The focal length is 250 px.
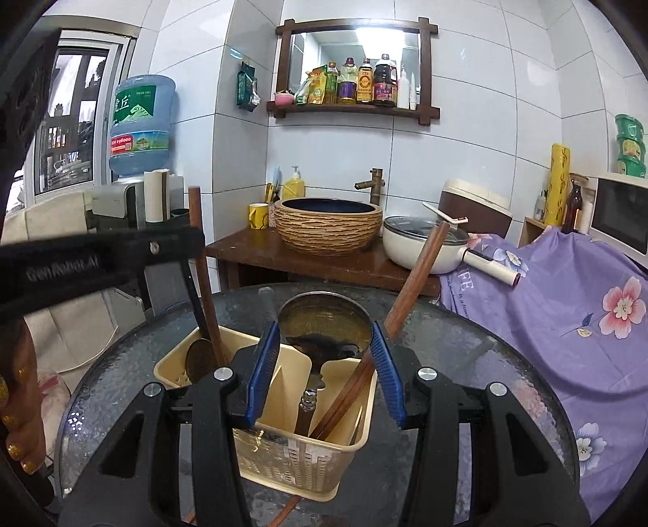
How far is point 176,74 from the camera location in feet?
2.262

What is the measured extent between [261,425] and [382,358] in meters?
0.078

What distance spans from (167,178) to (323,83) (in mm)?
733

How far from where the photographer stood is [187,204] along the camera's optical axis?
879 mm

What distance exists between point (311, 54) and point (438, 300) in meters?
1.214

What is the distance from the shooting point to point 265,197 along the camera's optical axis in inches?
45.40

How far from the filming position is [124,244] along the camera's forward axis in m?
0.061

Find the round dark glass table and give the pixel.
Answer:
[466, 349]

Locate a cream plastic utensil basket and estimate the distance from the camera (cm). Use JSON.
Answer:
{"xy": [300, 450], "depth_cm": 11.4}

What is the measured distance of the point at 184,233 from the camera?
108 mm

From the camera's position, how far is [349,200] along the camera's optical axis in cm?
110.8

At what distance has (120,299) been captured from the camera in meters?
0.790

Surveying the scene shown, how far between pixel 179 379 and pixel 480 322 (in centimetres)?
68.5

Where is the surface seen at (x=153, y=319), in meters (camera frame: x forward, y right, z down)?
(0.417, -0.348, 0.116)

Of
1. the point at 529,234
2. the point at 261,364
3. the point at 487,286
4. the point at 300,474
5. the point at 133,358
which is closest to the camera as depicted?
the point at 261,364

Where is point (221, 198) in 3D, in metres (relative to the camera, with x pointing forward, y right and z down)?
(0.887, -0.394, -0.247)

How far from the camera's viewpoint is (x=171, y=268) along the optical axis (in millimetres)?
879

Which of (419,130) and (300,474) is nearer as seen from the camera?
(300,474)

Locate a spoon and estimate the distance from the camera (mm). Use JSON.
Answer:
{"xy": [199, 357], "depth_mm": 167}

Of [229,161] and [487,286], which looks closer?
[487,286]

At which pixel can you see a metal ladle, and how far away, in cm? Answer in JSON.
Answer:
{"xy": [324, 324], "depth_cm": 12.2}
